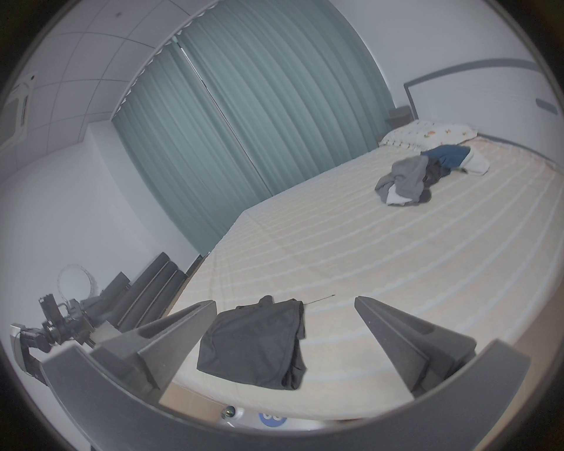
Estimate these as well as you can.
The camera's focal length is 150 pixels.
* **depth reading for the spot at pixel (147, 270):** 153 cm
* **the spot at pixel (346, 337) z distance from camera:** 25 cm
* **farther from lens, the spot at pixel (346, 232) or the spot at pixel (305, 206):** the spot at pixel (305, 206)
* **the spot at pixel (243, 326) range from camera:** 37 cm
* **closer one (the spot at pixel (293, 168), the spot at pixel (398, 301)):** the spot at pixel (398, 301)
